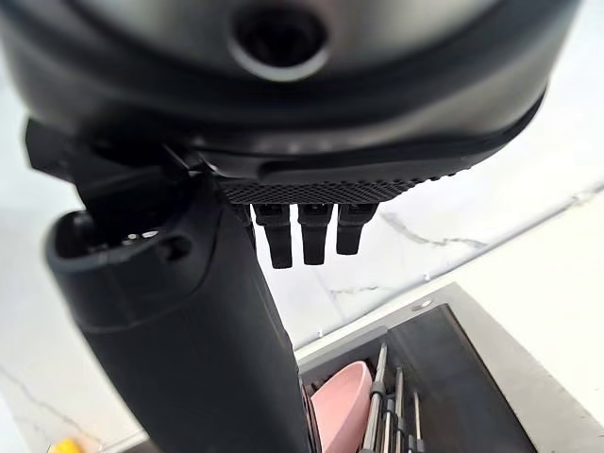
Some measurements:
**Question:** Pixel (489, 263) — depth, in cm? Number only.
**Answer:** 40.2

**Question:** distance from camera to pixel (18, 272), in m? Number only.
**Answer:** 0.598

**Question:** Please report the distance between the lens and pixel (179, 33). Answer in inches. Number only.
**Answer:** 1.5

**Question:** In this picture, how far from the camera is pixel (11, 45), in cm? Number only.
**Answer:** 3.9

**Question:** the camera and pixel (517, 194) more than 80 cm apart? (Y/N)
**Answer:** N

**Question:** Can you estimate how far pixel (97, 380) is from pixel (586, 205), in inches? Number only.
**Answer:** 34.8

